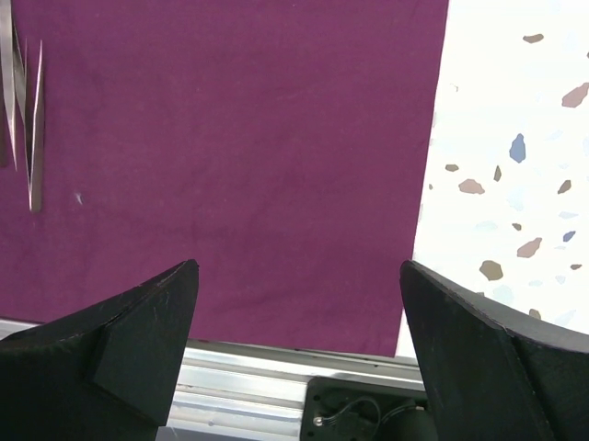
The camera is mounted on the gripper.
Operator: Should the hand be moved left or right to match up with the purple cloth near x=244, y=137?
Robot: left
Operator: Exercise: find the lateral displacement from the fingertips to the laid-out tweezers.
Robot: 22.1 cm to the left
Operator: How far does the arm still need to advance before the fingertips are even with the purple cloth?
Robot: 15.0 cm
